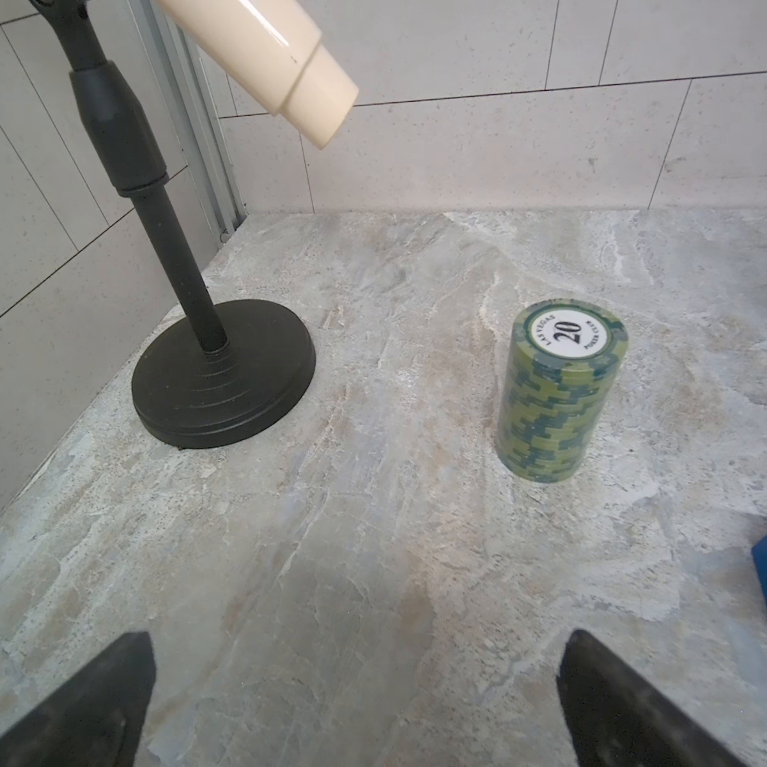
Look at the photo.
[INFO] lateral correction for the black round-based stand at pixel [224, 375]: left
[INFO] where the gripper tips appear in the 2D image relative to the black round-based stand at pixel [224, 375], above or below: below
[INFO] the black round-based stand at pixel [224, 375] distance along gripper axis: 0.168 metres
